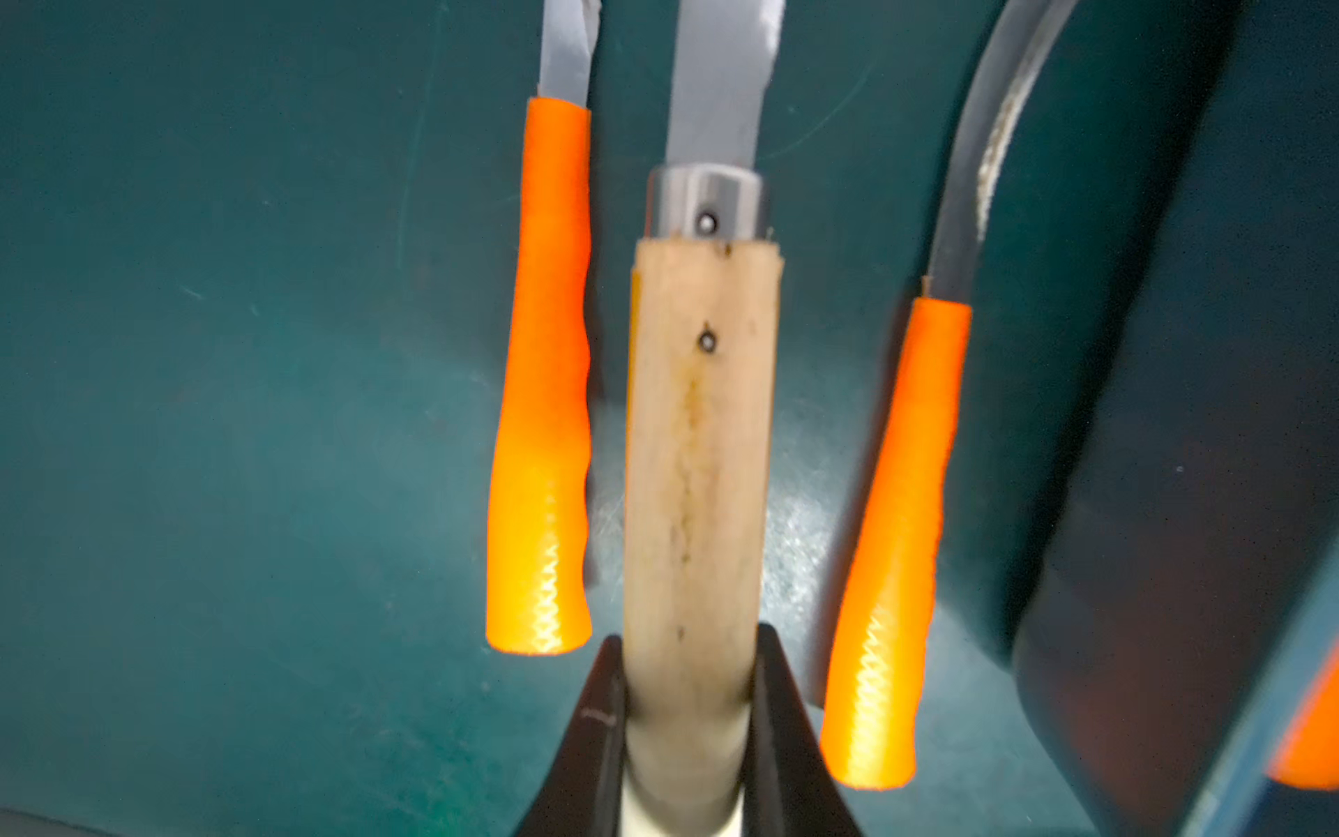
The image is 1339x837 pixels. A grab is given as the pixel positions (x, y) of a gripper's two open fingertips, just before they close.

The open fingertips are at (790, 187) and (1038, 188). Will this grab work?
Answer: No

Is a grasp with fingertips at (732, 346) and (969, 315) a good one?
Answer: No

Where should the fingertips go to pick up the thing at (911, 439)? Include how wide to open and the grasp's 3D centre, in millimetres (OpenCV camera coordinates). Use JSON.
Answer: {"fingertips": [[829, 480], [969, 484]], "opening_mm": 42, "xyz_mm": [72, 21, 144]}

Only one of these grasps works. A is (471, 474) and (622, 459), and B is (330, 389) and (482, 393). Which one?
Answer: A

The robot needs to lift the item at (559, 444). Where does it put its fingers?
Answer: [[473, 365], [629, 372]]

